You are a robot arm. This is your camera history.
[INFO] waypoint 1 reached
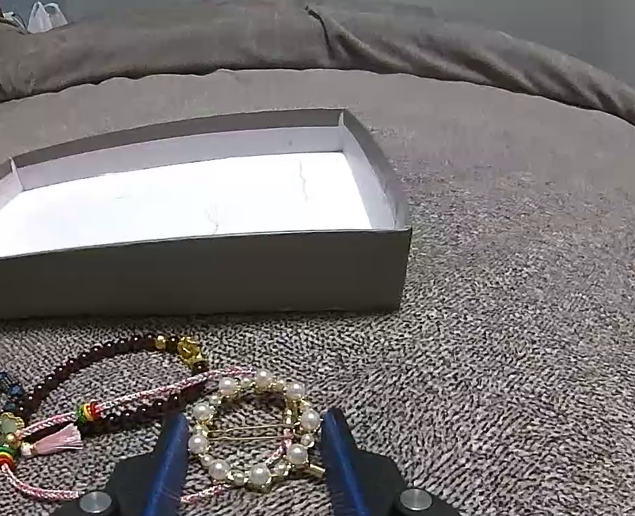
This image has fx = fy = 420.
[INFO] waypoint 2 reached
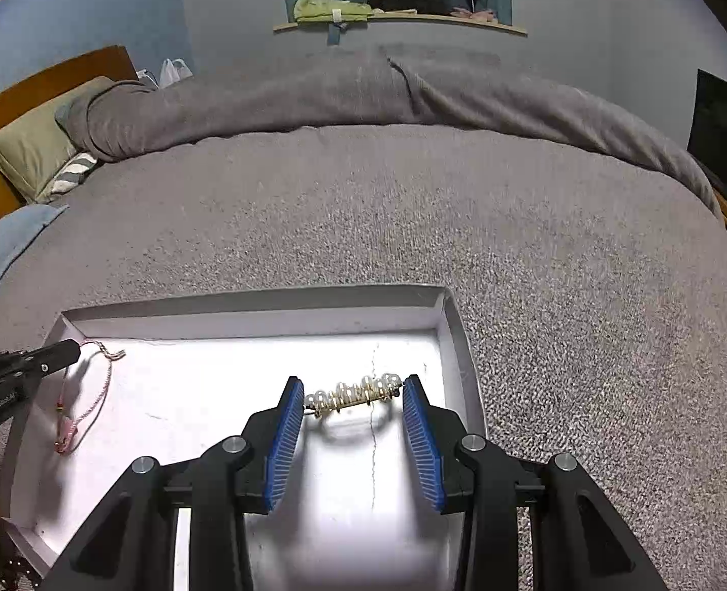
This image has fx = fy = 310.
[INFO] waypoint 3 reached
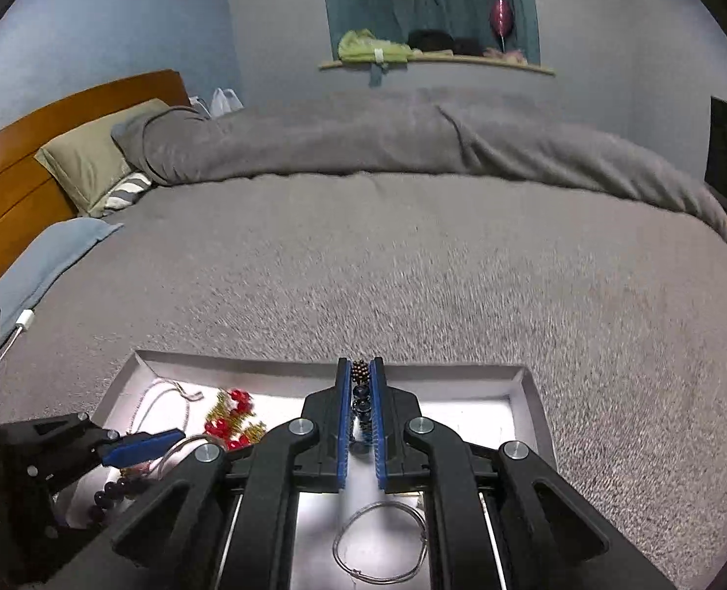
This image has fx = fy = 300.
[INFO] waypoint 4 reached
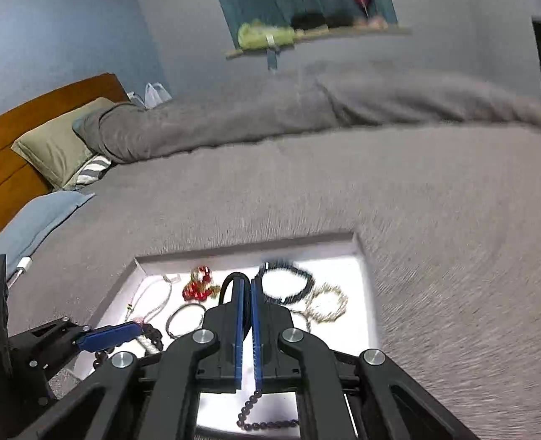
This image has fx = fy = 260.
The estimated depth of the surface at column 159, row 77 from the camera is 197.2 centimetres.
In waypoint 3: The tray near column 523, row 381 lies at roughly 14.6 centimetres from the camera.
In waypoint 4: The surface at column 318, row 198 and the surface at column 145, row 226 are 32.6 centimetres apart.
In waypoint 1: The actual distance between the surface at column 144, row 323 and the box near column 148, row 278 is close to 2.2 centimetres.
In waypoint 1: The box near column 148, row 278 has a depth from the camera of 14.9 centimetres.
